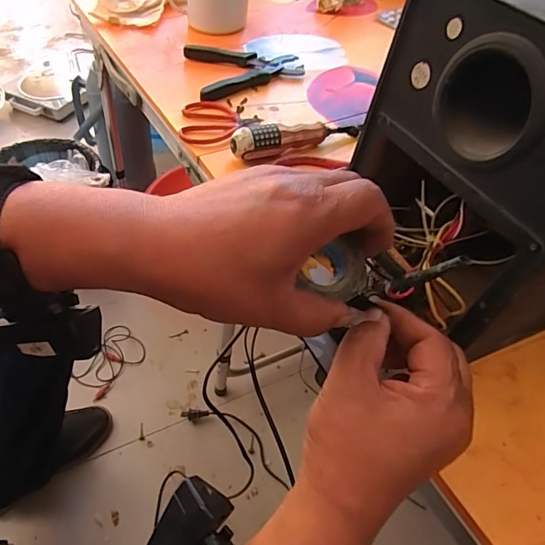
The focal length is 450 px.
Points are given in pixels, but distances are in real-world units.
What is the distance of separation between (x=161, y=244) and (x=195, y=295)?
0.03 metres

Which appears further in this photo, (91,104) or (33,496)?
(91,104)

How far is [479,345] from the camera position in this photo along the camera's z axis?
34.9 centimetres

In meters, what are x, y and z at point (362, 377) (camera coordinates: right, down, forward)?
(0.046, 0.059, 0.255)

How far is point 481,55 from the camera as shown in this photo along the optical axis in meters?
0.28

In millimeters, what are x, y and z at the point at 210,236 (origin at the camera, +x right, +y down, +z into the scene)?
(-33, -17, 219)

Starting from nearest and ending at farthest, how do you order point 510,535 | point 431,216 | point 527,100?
point 527,100
point 510,535
point 431,216

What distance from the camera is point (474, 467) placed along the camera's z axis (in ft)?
1.07

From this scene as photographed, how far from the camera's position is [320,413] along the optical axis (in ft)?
0.84

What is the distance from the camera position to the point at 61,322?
0.800ft

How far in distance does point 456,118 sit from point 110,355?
815mm

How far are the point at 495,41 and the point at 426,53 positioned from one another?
46mm

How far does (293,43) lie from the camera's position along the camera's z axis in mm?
750

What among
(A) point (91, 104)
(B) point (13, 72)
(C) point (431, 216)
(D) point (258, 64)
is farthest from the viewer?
(B) point (13, 72)

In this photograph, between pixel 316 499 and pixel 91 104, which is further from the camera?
pixel 91 104

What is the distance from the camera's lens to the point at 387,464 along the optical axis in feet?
0.77

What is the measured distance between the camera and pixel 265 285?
228 mm

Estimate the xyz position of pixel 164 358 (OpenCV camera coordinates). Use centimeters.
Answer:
(-24.5, 19.3, 95.0)

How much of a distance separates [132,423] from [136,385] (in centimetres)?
8.8

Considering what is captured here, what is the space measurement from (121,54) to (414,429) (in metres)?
0.68

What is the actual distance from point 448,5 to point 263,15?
608 mm

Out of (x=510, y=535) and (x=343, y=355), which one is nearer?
(x=343, y=355)

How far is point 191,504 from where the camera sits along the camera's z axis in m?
0.24
